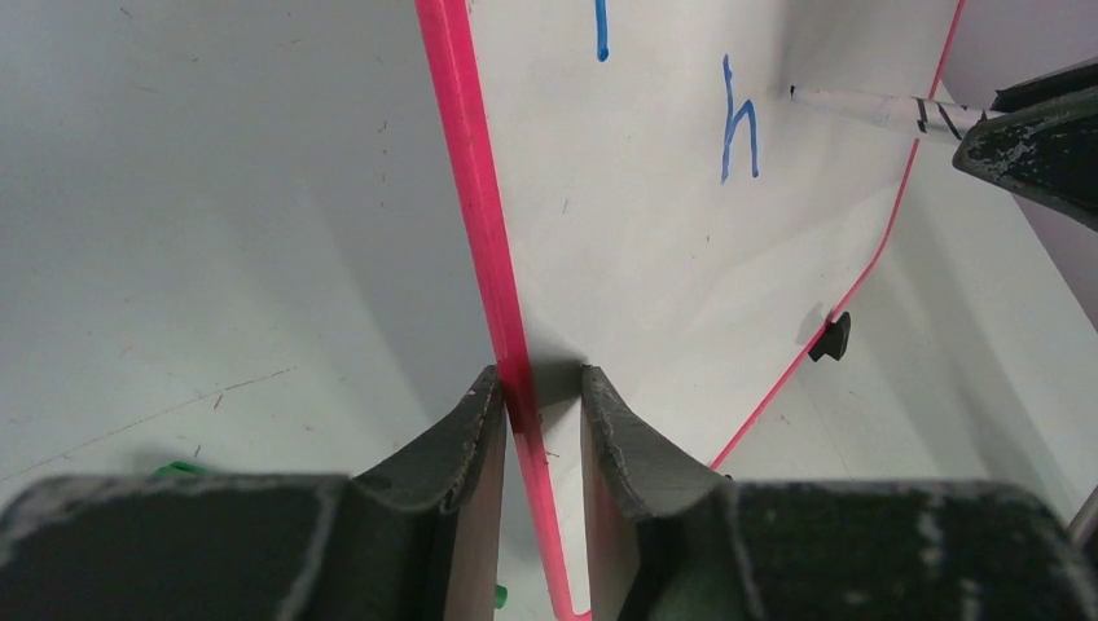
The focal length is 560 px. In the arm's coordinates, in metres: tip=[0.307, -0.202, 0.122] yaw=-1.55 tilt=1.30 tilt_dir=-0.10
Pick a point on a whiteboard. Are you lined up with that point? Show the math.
Whiteboard: pixel (676, 227)
Spot straight below the gripper: (546, 382)
Offset right in the image ≈ 0.032 m
Offset up in the image ≈ 0.044 m
Image right, in the arm's axes = (cos(yaw), sin(yaw)) = (cos(-1.55), sin(-1.55)) = (0.021, -1.000)
Image up, in the arm's axes = (-sin(yaw), cos(yaw)) = (1.000, 0.021)
Move = offset right × image right + offset up × image up = 0.032 × (0.021, -1.000) + 0.044 × (1.000, 0.021) = (0.045, -0.031) m
New position = tip + move = (0.307, -0.202) + (0.045, -0.031) = (0.352, -0.233) m
Distance to move = √(0.045² + (-0.031)²) = 0.055 m
Lined up (within 0.02 m)? 0.055 ≥ 0.02, so no
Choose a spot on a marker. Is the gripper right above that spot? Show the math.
Marker: pixel (931, 119)
Spot straight below the gripper: (546, 382)
Offset right in the image ≈ 0.083 m
Offset up in the image ≈ 0.064 m
Image right, in the arm's axes = (cos(yaw), sin(yaw)) = (cos(-1.55), sin(-1.55)) = (0.021, -1.000)
Image up, in the arm's axes = (-sin(yaw), cos(yaw)) = (1.000, 0.021)
Move = offset right × image right + offset up × image up = 0.083 × (0.021, -1.000) + 0.064 × (1.000, 0.021) = (0.066, -0.082) m
New position = tip + move = (0.307, -0.202) + (0.066, -0.082) = (0.373, -0.284) m
Distance to move = √(0.066² + (-0.082)²) = 0.105 m
Lined up (within 0.02 m)? 0.105 ≥ 0.02, so no
